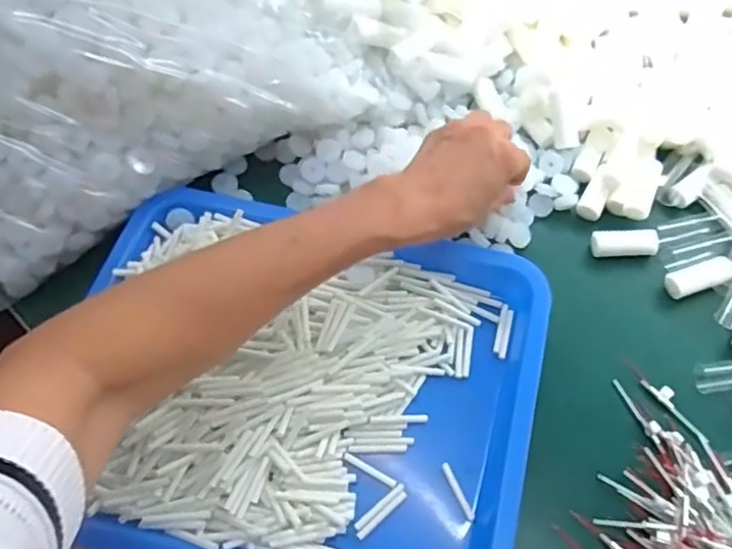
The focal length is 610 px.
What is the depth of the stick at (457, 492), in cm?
41.1
